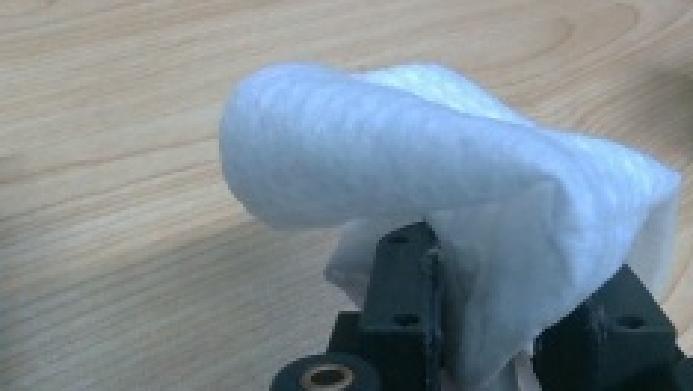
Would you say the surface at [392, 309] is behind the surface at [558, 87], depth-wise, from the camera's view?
No
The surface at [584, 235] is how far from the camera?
I'd estimate 7.5 centimeters.
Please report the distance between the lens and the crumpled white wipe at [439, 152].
Maybe 8.6 centimeters.
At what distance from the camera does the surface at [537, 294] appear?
About 7.8 centimeters from the camera.
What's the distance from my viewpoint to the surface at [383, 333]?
Approximately 7.2 centimeters.
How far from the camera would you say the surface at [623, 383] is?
Roughly 6.8 centimeters.
